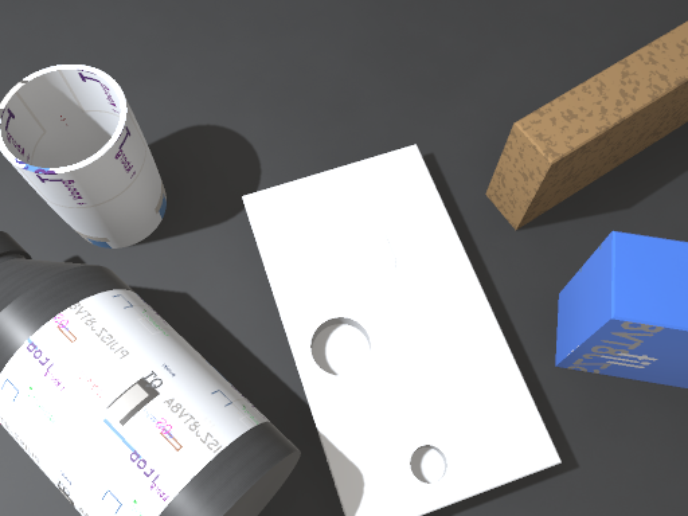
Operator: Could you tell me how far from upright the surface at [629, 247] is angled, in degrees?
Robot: 90
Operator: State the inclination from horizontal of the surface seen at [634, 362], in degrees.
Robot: 90
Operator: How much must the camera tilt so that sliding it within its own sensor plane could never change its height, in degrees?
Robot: 23
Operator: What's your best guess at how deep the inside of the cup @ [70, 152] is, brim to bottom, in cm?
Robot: 7
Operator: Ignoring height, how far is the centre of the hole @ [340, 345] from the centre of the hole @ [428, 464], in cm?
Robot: 6
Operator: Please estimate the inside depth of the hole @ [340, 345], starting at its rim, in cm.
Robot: 1
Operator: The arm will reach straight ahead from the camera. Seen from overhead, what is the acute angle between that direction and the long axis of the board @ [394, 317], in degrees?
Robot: 19
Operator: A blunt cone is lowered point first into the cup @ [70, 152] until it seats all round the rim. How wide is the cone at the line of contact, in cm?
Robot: 5
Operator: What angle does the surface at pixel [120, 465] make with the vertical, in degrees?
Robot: 72
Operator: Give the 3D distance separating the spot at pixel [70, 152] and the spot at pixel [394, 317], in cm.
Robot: 16
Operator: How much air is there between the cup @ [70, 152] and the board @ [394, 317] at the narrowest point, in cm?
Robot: 4
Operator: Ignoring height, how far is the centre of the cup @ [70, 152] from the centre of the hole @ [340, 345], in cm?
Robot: 13
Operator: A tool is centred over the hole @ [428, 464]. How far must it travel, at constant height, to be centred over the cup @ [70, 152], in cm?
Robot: 18
